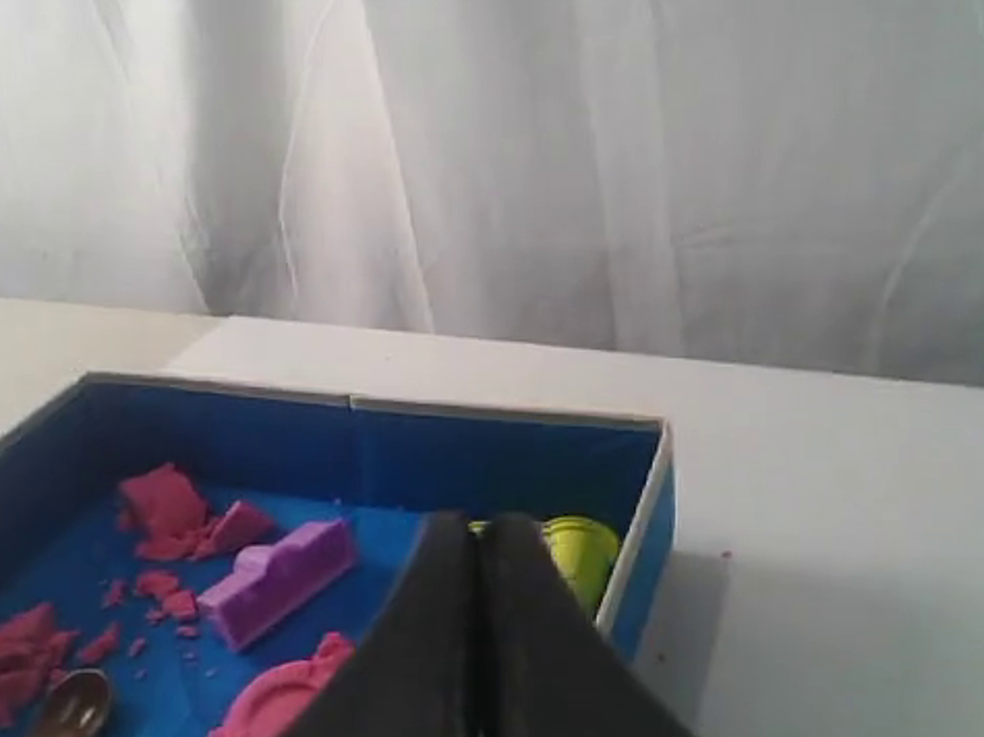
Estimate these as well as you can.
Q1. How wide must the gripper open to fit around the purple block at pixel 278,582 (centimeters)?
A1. Best guess: 4.5 cm.

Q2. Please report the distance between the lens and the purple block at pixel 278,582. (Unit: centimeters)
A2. That's 58.4 cm.

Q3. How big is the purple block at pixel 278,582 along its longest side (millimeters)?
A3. Around 99 mm, longest side.

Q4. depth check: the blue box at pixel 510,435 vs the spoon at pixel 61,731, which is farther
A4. Farther: the blue box

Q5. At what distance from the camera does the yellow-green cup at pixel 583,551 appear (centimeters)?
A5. Close to 56.9 cm.

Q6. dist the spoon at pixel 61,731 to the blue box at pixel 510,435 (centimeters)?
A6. It comes to 29.0 cm.

